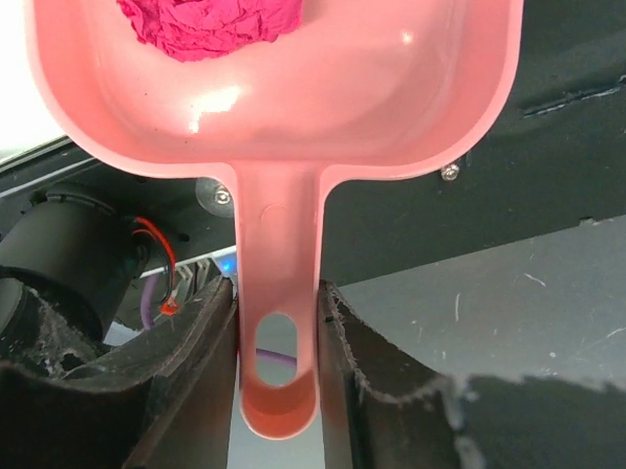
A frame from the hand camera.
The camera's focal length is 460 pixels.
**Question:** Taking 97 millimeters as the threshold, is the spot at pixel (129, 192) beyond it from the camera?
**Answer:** Yes.

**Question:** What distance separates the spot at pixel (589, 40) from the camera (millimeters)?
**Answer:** 181 millimeters.

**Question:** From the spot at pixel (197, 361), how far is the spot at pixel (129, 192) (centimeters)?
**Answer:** 17 centimeters.

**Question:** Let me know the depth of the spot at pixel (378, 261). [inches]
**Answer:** 10 inches.

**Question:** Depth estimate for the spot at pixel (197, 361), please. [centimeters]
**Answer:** 8 centimeters.

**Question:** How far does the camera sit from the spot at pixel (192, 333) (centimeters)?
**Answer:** 9 centimeters.

